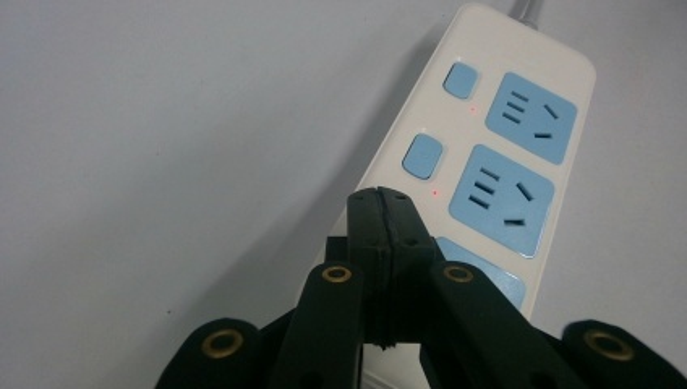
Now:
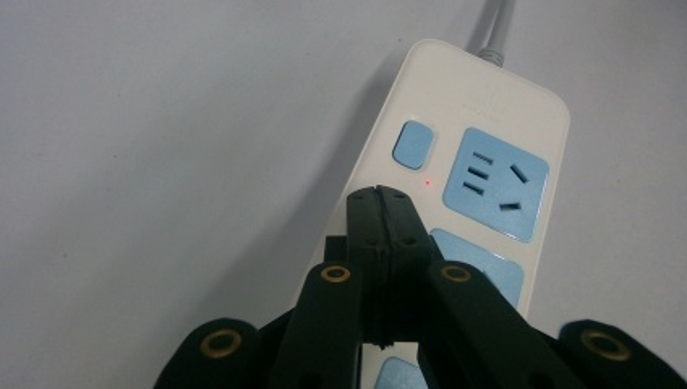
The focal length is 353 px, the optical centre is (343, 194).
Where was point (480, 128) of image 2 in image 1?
[518, 75]
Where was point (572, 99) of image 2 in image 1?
[597, 76]
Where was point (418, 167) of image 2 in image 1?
[464, 99]
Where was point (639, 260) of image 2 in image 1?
[657, 215]
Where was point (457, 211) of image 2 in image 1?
[497, 136]
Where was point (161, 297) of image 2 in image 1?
[231, 196]
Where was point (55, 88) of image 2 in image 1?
[154, 25]
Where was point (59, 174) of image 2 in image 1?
[152, 90]
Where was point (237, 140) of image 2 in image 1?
[302, 79]
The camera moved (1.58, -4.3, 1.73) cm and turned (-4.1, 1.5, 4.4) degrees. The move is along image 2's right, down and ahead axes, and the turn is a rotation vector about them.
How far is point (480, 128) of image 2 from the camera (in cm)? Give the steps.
Match in image 1: (518, 75)
Lens distortion: small
With the camera's turn undone = (518, 75) rotated by (4.1, -1.5, -4.4) degrees = (501, 35)
Disparity in y = 35 - 128 = -93 px
Pixels from centre = 35 - 194 = -159 px
Depth = (focal length × move down - pixels from centre × move ahead) / disparity = (353 × (-4.3) - (-159) × 1.73) / (-93) = (-1517.9 - (-275.07)) / (-93) = -1242.83 / (-93) = 13.4 cm
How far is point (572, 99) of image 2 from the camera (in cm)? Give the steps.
Match in image 1: (597, 76)
Lens distortion: small
With the camera's turn undone = (597, 76) rotated by (4.1, -1.5, -4.4) degrees = (579, 30)
Disparity in y = 30 - 99 = -69 px
Pixels from centre = 30 - 194 = -164 px
Depth = (focal length × move down - pixels from centre × move ahead) / disparity = (353 × (-4.3) - (-164) × 1.73) / (-69) = (-1517.9 - (-283.72)) / (-69) = -1234.18 / (-69) = 17.9 cm
